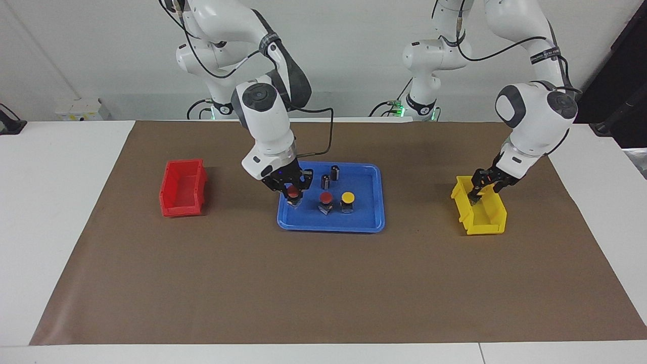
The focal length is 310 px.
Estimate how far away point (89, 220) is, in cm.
97.2
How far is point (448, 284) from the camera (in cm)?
87.4
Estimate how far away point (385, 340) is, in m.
0.788
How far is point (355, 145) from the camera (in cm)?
117.2
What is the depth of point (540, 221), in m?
1.001
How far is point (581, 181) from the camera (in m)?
1.106
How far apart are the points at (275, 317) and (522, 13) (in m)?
0.963
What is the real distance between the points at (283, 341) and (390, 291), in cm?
31.5
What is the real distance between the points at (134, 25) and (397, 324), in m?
1.753
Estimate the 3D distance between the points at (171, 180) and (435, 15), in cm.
103.3
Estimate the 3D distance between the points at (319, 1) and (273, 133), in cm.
112.7
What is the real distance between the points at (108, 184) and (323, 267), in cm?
77.8
